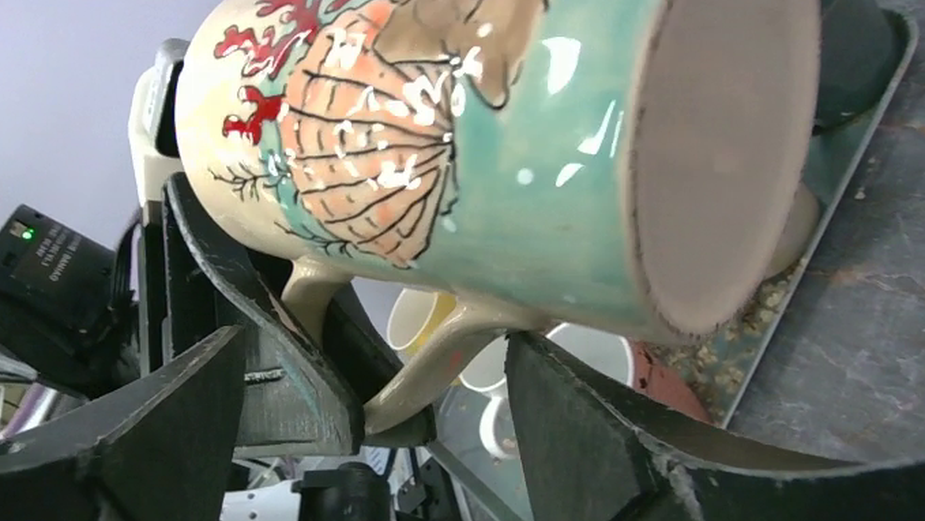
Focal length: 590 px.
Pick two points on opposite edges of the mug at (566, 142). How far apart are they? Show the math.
True span ≈ 13.7 cm
Edge pixels: (225, 230), (816, 78)
Span in the image = √((816 − 225)² + (230 − 78)²) = 610 px
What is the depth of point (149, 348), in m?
0.209
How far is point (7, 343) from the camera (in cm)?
25.8
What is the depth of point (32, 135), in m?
0.579
